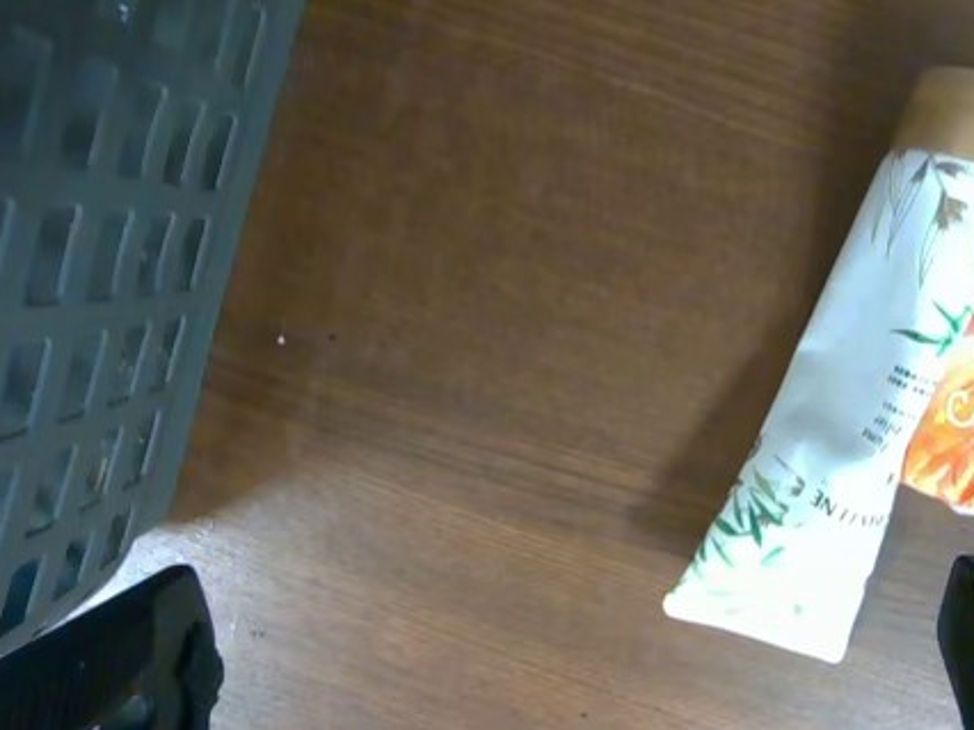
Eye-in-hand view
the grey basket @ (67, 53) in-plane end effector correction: 119 mm to the left, 57 mm up
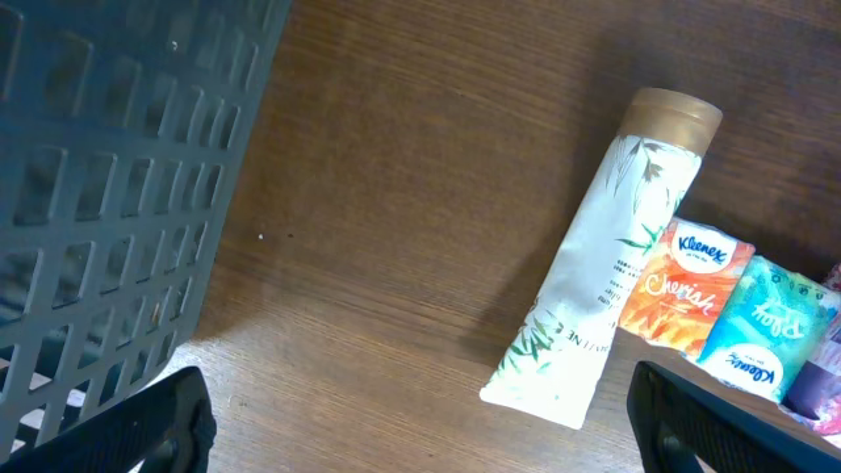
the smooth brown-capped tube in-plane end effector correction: 136 mm to the right, 29 mm up
